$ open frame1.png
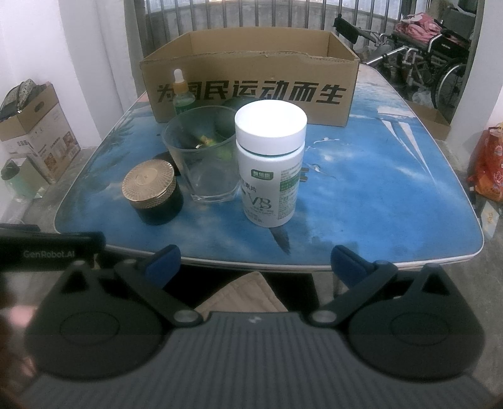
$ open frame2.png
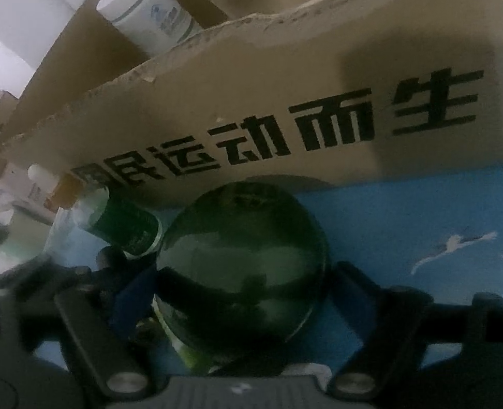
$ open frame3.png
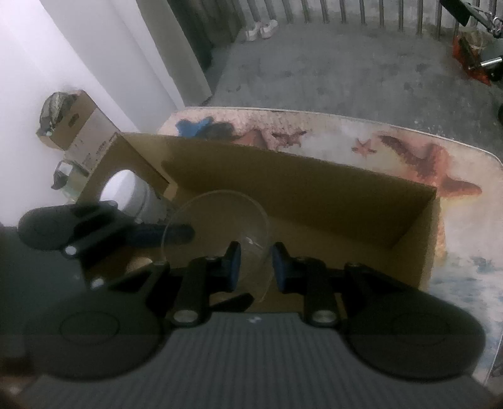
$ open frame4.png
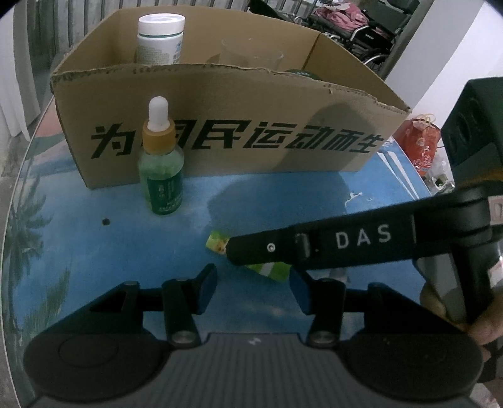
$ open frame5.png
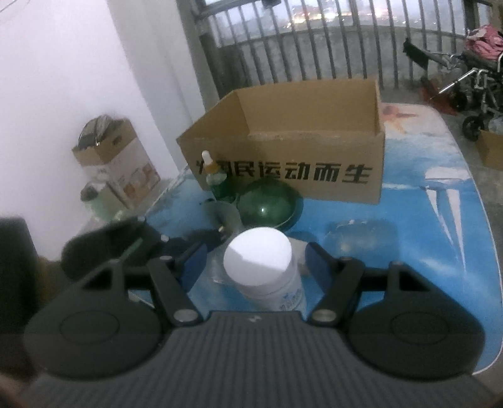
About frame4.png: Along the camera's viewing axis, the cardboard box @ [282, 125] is 17.4 centimetres out.
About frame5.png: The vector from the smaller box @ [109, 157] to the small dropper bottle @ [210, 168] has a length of 122.6 centimetres.
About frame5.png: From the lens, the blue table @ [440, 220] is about 26.7 centimetres away.
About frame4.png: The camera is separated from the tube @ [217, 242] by 18.0 centimetres.
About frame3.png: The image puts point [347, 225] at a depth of 21.0 centimetres.
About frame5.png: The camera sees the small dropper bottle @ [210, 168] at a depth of 35.9 centimetres.
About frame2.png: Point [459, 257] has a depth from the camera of 15.7 centimetres.
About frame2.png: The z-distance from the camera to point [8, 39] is 95.4 centimetres.
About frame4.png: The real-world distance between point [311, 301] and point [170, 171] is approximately 11.4 centimetres.
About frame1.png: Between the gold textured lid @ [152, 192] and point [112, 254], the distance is 8.2 centimetres.
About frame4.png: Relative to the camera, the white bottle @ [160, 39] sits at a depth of 17.6 centimetres.
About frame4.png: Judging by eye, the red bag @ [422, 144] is 96.1 centimetres from the camera.
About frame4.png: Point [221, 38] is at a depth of 26.3 centimetres.
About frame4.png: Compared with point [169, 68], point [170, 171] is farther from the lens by 3.7 centimetres.
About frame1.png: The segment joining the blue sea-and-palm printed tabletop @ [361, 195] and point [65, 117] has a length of 154.6 centimetres.
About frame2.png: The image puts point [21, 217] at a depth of 130.5 centimetres.
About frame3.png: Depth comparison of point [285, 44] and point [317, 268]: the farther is point [285, 44].
